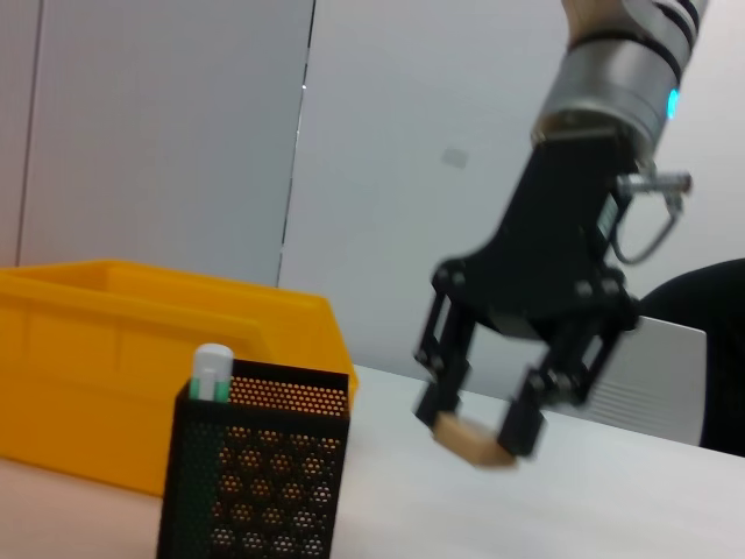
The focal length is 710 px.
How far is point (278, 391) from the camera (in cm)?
35.3
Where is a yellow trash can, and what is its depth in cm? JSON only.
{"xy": [101, 337], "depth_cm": 42.6}
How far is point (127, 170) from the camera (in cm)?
61.6
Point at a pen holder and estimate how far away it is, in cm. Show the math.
Position in the image: (257, 459)
Opposite edges: (169, 455), (339, 477)
Size in the image = √((339 − 169)² + (477 − 455)²) = 171 px
Actual size ≈ 6.8 cm
Depth = focal length × actual size / size in the image = 710 × 6.8 / 171 = 28.2 cm
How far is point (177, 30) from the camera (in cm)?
64.6
